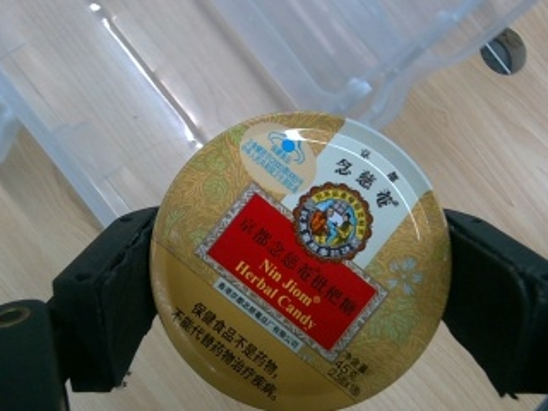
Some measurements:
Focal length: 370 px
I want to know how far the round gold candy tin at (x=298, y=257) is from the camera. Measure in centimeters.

7.9 cm

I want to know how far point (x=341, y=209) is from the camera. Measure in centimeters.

7.9 cm

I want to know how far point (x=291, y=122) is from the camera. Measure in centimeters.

8.0 cm

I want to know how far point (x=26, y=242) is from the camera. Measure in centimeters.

26.1 cm

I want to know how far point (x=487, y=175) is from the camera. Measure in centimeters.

33.5 cm

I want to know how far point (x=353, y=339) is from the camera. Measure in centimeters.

7.9 cm

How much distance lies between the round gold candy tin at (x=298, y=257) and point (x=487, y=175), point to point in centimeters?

31.7 cm

